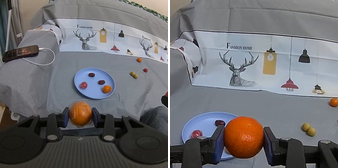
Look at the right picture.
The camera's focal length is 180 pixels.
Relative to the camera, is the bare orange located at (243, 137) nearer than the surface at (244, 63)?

Yes.

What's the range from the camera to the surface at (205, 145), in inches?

3.8

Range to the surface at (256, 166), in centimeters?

40.1

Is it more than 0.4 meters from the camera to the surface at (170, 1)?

Yes.

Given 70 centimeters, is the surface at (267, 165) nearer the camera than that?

Yes.

